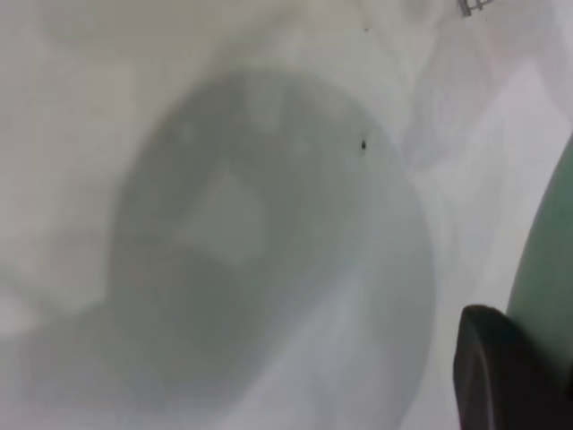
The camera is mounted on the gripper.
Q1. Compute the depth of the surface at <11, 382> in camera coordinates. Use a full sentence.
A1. The camera is separated from the surface at <11, 382> by 0.172 meters.

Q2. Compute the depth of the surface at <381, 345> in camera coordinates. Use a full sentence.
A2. The camera is separated from the surface at <381, 345> by 0.296 meters.

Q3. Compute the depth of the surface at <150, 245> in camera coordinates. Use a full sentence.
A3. The camera is separated from the surface at <150, 245> by 0.208 meters.

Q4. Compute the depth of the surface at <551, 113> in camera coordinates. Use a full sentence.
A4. The camera is separated from the surface at <551, 113> by 0.474 meters.

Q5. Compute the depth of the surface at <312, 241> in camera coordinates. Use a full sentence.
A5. The camera is separated from the surface at <312, 241> by 0.266 meters.

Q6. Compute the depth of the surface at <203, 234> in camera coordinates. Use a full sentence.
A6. The camera is separated from the surface at <203, 234> by 0.224 meters.

